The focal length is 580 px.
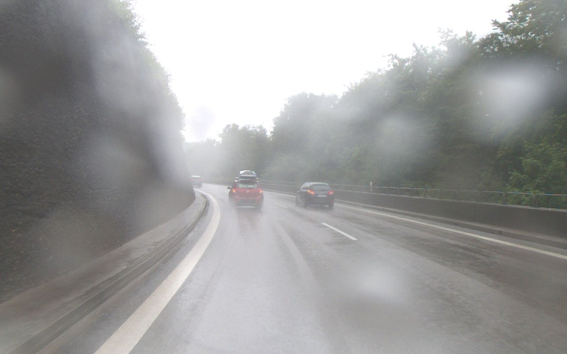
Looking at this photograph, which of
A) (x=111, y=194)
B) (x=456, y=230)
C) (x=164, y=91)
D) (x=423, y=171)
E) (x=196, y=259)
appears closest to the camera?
(x=196, y=259)

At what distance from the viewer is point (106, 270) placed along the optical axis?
8.88 m

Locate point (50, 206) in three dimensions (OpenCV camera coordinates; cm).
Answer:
(-330, 39, 819)

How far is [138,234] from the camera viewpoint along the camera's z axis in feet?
42.7

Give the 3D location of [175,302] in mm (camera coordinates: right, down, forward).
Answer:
(-1358, 1505, 7220)

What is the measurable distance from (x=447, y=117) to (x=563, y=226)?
3524cm

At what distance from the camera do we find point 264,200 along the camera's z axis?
28.8 m

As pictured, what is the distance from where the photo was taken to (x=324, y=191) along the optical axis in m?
32.7

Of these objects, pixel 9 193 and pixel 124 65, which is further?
pixel 124 65

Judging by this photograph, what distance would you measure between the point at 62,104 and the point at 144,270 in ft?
10.4

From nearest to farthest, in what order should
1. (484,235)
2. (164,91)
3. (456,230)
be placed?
1. (484,235)
2. (456,230)
3. (164,91)

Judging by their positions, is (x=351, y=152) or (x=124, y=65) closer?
(x=124, y=65)

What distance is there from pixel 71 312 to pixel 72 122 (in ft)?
16.9

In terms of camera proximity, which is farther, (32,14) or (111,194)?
(111,194)

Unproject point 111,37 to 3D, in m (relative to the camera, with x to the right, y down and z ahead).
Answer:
(-4.96, -3.83, 16.65)

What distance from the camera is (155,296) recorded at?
7581 millimetres

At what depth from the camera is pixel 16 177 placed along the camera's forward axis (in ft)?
24.0

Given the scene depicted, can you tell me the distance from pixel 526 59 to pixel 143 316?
1309 inches

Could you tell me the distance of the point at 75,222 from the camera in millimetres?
9118

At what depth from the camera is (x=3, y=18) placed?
27.3 feet

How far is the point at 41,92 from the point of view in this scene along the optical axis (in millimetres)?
9142

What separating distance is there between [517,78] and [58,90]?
102 ft

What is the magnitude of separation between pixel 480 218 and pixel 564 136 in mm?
11829
